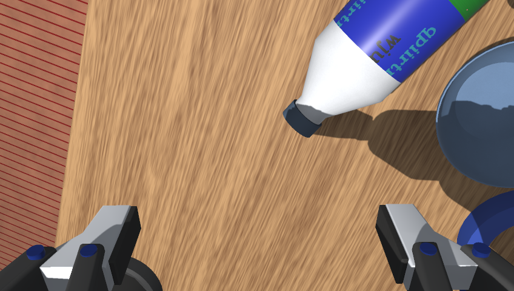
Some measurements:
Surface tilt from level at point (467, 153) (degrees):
58
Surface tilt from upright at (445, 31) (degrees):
41
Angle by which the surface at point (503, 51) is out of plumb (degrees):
31
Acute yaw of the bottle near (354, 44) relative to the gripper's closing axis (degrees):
50
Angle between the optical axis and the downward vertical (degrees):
24
